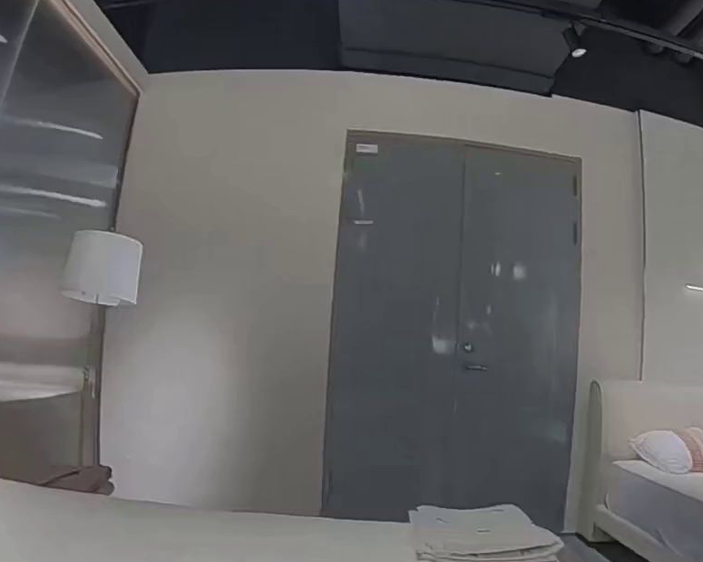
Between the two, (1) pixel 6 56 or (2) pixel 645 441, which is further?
(2) pixel 645 441

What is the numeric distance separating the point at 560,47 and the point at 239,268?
2226 mm

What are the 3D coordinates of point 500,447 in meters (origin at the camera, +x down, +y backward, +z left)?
(0.931, -2.754, -0.847)

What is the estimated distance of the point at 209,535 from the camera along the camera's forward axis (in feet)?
3.343

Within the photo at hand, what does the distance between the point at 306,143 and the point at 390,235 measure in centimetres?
77.3

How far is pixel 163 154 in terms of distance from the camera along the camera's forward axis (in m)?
3.147

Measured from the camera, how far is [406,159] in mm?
3088

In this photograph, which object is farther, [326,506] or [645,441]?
[326,506]

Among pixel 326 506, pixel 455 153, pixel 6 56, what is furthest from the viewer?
pixel 455 153

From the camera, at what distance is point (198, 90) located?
10.596ft

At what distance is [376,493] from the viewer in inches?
107.29

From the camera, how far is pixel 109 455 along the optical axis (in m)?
2.779

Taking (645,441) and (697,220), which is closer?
(645,441)

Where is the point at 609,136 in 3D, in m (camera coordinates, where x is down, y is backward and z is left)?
(-1.019, -3.099, -1.643)

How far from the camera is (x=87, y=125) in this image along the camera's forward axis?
267.8 cm

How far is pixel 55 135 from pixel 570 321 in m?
3.003

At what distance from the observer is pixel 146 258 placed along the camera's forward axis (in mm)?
3012

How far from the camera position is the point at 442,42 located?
284.8 cm

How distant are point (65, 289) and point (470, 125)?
2.427 meters

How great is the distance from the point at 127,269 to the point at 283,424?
120.6cm

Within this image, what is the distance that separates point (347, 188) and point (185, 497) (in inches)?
79.76

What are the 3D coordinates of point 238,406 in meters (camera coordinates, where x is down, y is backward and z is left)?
(0.685, -2.832, 0.648)

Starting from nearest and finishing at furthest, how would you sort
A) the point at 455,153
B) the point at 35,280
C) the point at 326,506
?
the point at 35,280 → the point at 326,506 → the point at 455,153
